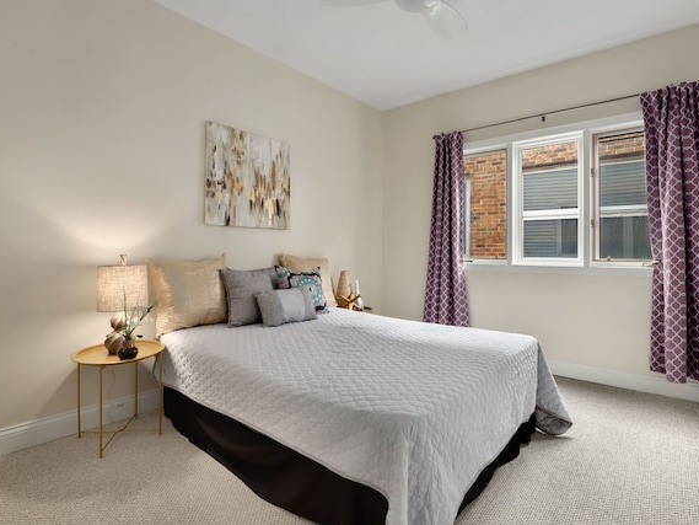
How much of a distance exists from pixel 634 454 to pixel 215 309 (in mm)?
2685

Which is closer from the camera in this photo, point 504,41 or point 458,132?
point 504,41

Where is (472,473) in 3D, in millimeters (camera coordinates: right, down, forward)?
(503, 864, 1577)

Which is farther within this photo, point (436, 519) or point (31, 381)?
point (31, 381)

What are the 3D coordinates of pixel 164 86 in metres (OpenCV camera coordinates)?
(-1.30, -1.23, 2.77)

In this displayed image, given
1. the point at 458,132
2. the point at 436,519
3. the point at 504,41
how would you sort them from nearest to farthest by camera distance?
1. the point at 436,519
2. the point at 504,41
3. the point at 458,132

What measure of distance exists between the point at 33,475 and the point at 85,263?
115 cm

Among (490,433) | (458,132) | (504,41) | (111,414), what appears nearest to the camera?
(490,433)

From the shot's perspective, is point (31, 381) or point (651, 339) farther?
point (651, 339)

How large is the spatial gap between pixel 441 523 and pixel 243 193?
8.86ft

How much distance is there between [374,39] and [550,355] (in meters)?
3.14

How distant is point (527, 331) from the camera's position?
365cm

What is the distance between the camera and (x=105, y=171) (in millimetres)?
2513

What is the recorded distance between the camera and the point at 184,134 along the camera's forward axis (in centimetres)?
290

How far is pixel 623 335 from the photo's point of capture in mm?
3141

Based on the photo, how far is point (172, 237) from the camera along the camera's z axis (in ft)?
9.37

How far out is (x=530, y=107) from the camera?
11.8 ft

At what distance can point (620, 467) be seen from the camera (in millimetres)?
1972

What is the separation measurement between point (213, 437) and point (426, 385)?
48.3 inches

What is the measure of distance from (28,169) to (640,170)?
4.32 meters

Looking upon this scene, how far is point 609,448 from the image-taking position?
7.13 feet

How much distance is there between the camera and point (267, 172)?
340cm

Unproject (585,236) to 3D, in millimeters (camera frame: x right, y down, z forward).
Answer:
(2066, -226, 3346)
